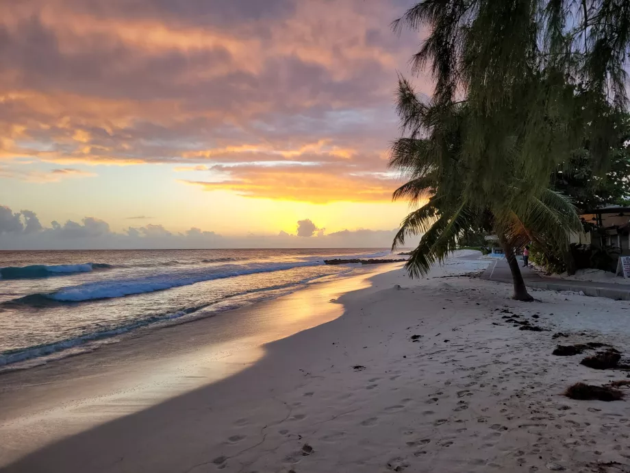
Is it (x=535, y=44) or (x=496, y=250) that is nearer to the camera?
(x=535, y=44)

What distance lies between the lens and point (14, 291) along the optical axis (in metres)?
20.7

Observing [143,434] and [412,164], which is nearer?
[143,434]

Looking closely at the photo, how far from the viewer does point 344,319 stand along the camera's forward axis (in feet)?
34.3

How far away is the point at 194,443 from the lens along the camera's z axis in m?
3.54

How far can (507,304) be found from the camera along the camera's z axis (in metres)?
10.4

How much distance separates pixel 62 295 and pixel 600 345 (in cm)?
1969

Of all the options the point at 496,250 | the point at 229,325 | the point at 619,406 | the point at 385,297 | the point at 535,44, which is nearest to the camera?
the point at 535,44

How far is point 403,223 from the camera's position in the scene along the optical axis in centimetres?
1194

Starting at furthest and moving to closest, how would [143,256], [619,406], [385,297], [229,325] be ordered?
[143,256] → [385,297] → [229,325] → [619,406]

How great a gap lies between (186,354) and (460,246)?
907 cm

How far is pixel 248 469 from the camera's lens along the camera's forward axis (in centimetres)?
297

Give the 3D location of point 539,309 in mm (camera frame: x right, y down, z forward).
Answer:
(5651, 1832, 9297)

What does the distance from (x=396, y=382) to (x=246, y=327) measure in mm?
6433

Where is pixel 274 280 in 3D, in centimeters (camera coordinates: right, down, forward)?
(-286, 310, 2602)

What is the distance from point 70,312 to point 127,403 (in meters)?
10.4

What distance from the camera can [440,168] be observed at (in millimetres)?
3896

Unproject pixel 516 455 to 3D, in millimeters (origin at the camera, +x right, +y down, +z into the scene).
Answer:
(1534, 1664, 2814)

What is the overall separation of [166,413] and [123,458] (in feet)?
3.24

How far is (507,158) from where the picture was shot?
3535mm

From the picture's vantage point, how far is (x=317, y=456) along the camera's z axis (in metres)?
3.09

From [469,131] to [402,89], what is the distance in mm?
5621
